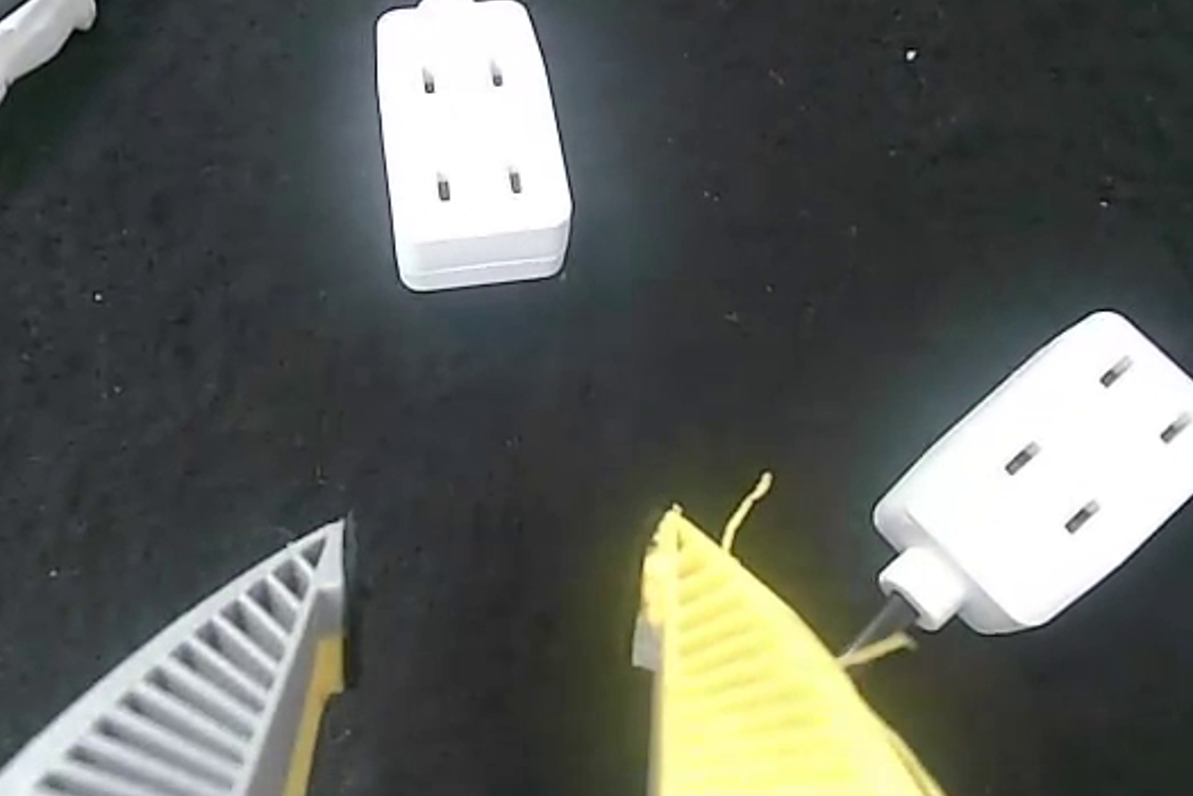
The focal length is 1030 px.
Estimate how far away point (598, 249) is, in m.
0.190
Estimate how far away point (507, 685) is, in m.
0.162
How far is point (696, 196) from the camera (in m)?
0.195
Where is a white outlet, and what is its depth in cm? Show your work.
Location: (1039, 494)
Opposite edges: (914, 606), (1178, 369)
Apparent size = √((1178 − 914)² + (606 − 369)²) = 355 px
Actual size ≈ 5.2 cm
Depth = focal length × actual size ÷ apparent size = 1030 × 5.2 ÷ 355 = 15.1 cm
